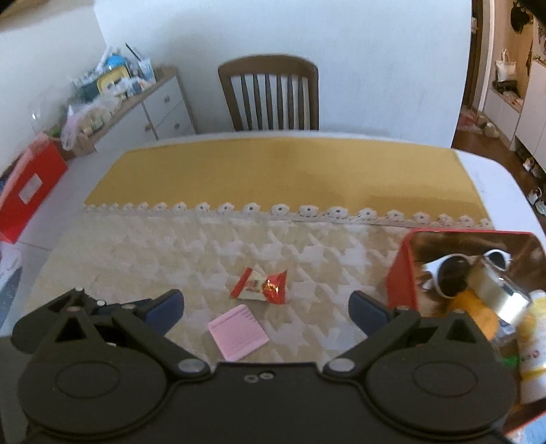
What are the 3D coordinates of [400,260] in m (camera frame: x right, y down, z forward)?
(0.110, 0.022, 0.191)

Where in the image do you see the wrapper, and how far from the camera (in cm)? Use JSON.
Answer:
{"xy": [261, 286], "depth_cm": 22.0}

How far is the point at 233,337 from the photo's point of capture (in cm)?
20.7

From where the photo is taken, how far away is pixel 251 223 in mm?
298

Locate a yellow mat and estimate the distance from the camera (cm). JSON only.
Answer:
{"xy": [273, 174], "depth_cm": 34.8}

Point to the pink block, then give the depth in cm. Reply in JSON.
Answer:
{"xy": [238, 332], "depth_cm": 21.1}

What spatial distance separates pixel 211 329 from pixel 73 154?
70.9cm

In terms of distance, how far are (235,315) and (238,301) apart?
0.02 metres

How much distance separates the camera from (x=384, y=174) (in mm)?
320

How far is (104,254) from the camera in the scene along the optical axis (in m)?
0.31

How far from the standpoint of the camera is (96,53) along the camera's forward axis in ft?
2.40

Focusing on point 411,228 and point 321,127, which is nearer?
point 411,228

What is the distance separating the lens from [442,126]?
0.90m

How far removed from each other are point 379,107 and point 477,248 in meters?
0.97

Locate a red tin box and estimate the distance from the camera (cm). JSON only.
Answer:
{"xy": [403, 273], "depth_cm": 18.0}

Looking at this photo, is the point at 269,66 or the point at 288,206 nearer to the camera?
the point at 288,206

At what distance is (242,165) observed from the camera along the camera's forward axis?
372 millimetres

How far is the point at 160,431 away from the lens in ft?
0.11

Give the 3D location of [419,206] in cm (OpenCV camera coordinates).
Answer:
(18.9, -3.4, 27.6)

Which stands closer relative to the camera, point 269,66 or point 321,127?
point 269,66

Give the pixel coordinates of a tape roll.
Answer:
[502, 294]

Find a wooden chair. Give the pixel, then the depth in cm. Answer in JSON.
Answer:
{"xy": [270, 92], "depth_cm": 93.0}

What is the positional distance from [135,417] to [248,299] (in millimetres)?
205
